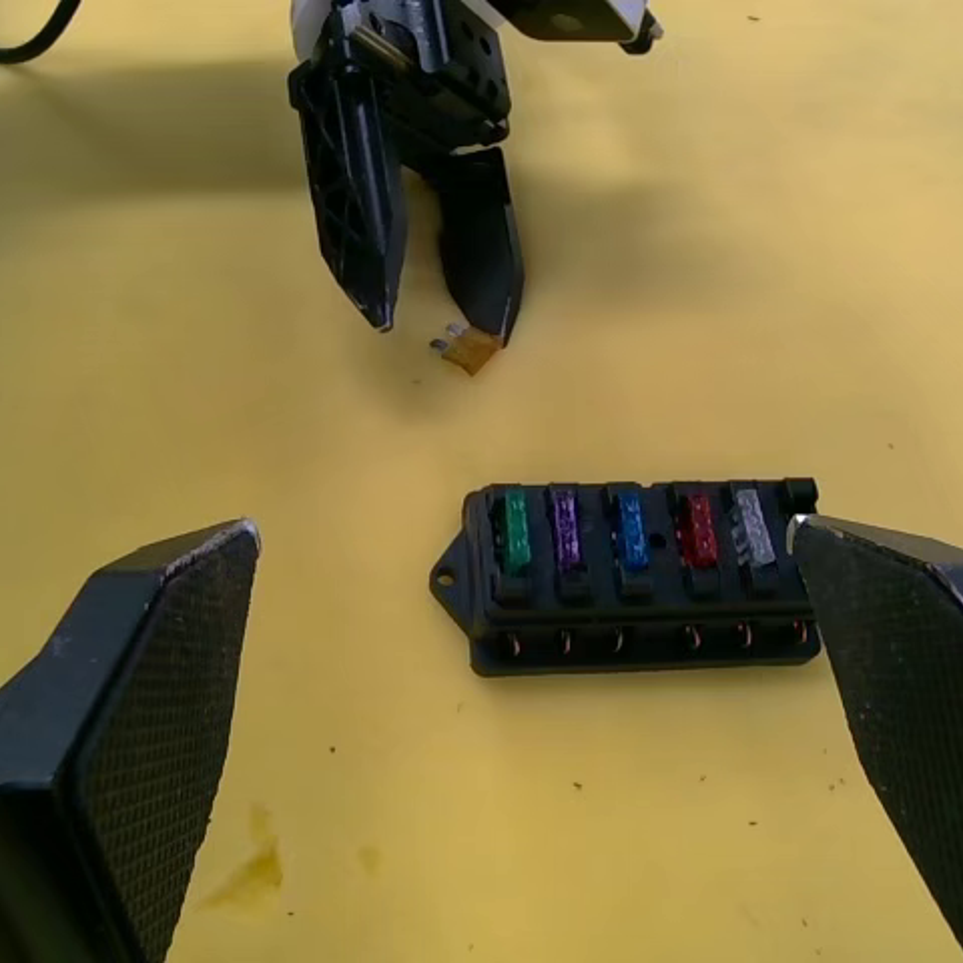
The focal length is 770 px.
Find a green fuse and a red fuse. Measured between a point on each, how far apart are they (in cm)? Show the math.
Green fuse: pixel (518, 556), depth ≈ 19.0 cm
Red fuse: pixel (695, 520), depth ≈ 19.8 cm
Difference across the image ≈ 4.7 cm
Depth difference = 19.8 − 19.0 = 0.8 cm
Distance = √(difference across the image² + depth difference²) = √(4.7² + 0.8²) = 4.8 cm
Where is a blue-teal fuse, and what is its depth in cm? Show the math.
Location: (632, 546)
Opposite edges: (625, 493), (636, 571)
Size in the image = √((636 − 625)² + (571 − 493)²) = 79 px
Physical size ≈ 2.1 cm
Depth = focal length × physical size ÷ size in the image = 770 × 2.1 ÷ 79 = 20.5 cm
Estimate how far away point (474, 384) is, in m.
0.25
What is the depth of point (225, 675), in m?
0.09
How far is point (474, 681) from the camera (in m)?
0.21
